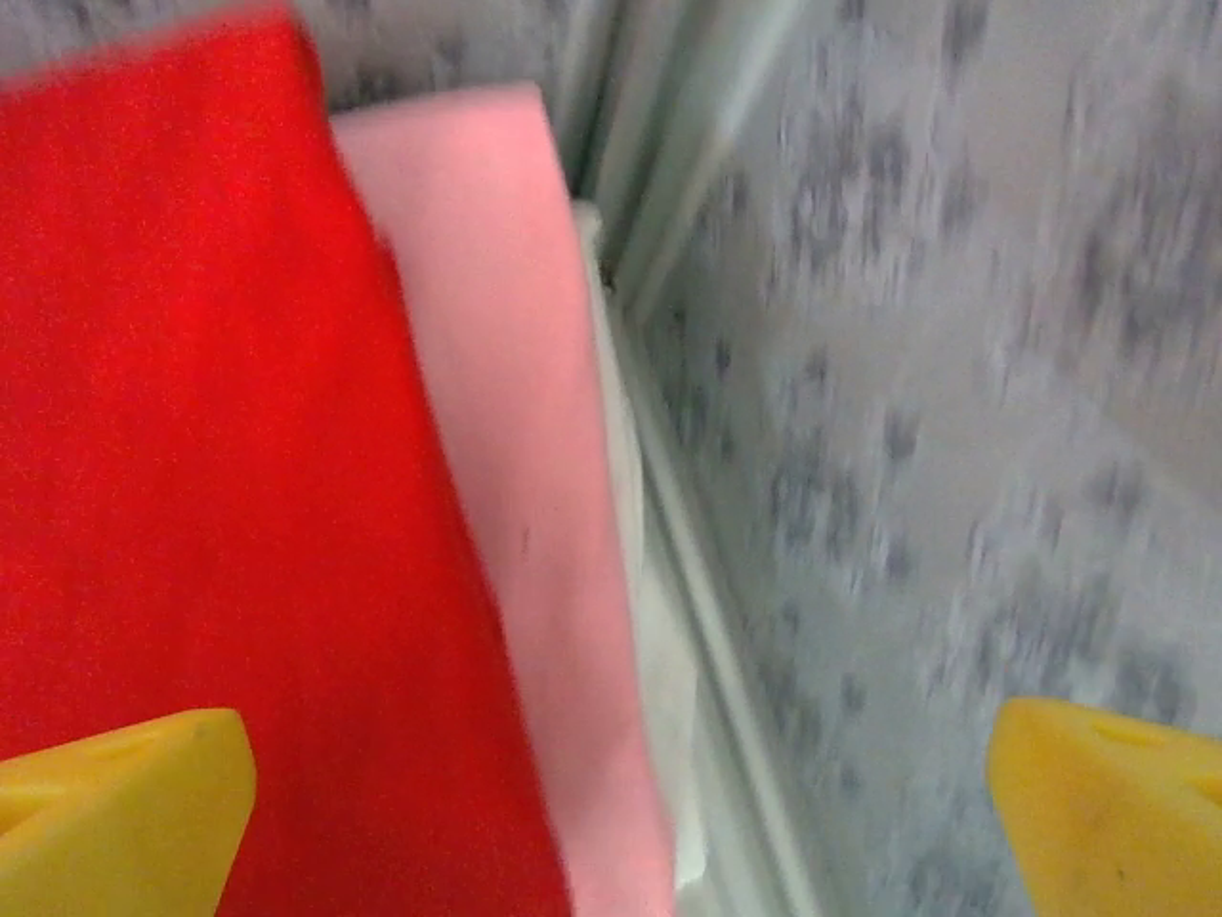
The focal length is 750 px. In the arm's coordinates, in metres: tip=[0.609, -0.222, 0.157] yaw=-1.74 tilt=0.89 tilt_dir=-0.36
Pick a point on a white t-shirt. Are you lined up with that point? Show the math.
White t-shirt: at (659, 765)
Where the gripper would land if lowered vertically: (544, 765)
Offset right in the picture: about 0.028 m
Offset up in the picture: about 0.001 m
Picture right, in the arm's axes = (cos(yaw), sin(yaw)) = (cos(-1.74), sin(-1.74)) = (-0.168, -0.986)
Picture up, in the arm's axes = (-sin(yaw), cos(yaw)) = (0.986, -0.168)
Move = offset right * picture right + offset up * picture up = 0.028 * (-0.168, -0.986) + 0.001 * (0.986, -0.168) = (-0.004, -0.028) m
Target = tip + move = (0.609, -0.222) + (-0.004, -0.028) = (0.605, -0.250) m
Distance to move = sqrt((-0.004)^2 + (-0.028)^2) = 0.028 m
Lined up (within 0.02 m)? 0.028 >= 0.02, so no
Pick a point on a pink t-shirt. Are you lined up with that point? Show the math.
Pink t-shirt: at (516, 478)
Where the gripper would land if lowered vertically: (544, 765)
Offset right in the picture: about -0.008 m
Offset up in the picture: about 0.061 m
Picture right, in the arm's axes = (cos(yaw), sin(yaw)) = (cos(-1.74), sin(-1.74)) = (-0.168, -0.986)
Picture up, in the arm's axes = (-sin(yaw), cos(yaw)) = (0.986, -0.168)
Move = offset right * picture right + offset up * picture up = -0.008 * (-0.168, -0.986) + 0.061 * (0.986, -0.168) = (0.061, -0.002) m
Target = tip + move = (0.609, -0.222) + (0.061, -0.002) = (0.670, -0.224) m
Distance to move = sqrt(0.061^2 + (-0.002)^2) = 0.061 m
Lined up (within 0.02 m)? 0.061 >= 0.02, so no
